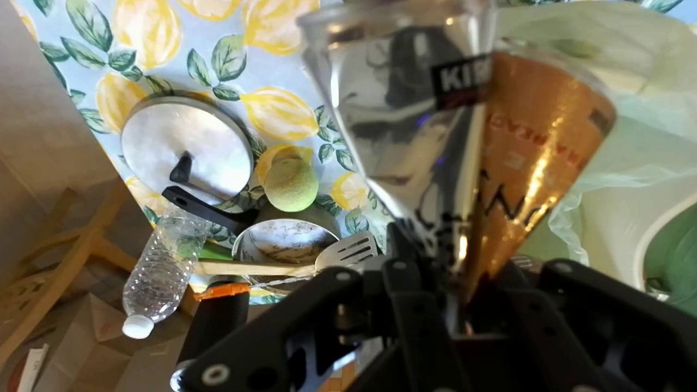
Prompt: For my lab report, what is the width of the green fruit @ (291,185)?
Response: A grasp on the green fruit @ (291,185) requires a jaw opening of about 2.5in.

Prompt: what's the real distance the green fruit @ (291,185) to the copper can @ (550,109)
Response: The direct distance between the green fruit @ (291,185) and the copper can @ (550,109) works out to 15.0in.

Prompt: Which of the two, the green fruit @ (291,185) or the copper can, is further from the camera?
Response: As for the green fruit @ (291,185) and the copper can, the farther away is the green fruit.

